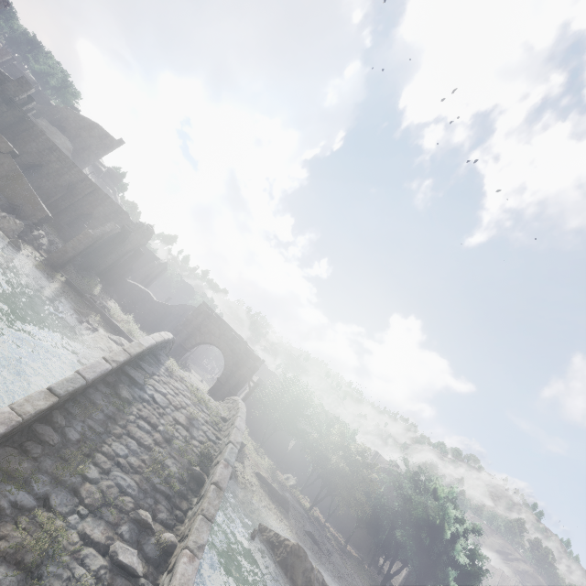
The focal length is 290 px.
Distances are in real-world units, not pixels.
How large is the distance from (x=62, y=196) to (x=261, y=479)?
35.7 m

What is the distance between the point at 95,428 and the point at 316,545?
24.6m

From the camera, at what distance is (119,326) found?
22781 mm

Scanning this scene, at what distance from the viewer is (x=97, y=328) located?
20266 millimetres

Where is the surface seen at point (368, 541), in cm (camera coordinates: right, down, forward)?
(1108, 3646, 4297)

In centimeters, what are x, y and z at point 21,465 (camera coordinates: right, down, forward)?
(-436, 278, 471)

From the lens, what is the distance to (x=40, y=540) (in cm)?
412

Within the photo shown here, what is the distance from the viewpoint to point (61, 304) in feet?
63.3

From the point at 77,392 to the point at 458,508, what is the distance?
38675 mm

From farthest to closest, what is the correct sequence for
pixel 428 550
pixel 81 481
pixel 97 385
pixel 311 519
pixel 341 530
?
pixel 341 530 → pixel 428 550 → pixel 311 519 → pixel 97 385 → pixel 81 481

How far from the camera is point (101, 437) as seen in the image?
6.02 metres

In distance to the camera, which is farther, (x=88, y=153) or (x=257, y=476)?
(x=88, y=153)

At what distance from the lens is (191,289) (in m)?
77.1

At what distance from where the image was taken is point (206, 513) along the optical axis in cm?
580

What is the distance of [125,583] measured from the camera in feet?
15.0

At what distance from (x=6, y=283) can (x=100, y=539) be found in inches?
747

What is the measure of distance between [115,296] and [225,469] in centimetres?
3083

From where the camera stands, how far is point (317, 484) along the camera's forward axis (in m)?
41.8

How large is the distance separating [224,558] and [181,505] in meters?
9.29

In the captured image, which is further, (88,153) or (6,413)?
(88,153)

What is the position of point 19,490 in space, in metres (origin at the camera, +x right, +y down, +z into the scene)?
(-4.11, 2.97, 4.41)

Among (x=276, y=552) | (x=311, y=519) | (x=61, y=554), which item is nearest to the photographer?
(x=61, y=554)

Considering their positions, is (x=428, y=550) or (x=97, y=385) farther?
(x=428, y=550)
